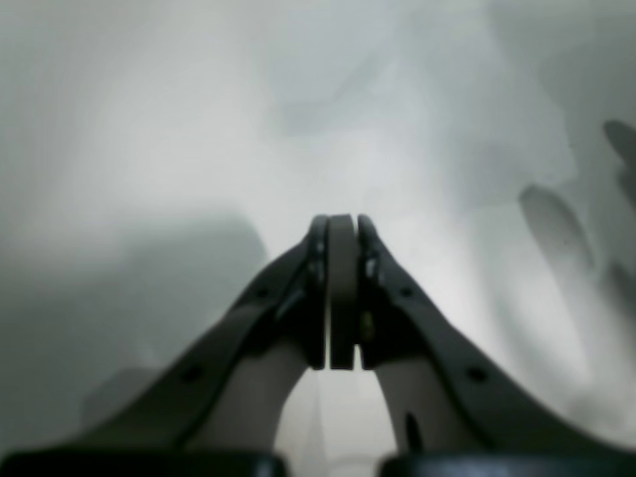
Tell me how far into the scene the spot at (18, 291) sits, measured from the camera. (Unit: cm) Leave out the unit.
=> 15.3
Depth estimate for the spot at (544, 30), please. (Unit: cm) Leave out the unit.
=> 17.7
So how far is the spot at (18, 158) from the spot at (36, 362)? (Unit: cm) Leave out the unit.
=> 8.5
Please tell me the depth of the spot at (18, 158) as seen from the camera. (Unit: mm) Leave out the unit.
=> 157
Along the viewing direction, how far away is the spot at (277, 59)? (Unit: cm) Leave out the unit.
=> 16.3
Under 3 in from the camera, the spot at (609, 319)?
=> Nope.
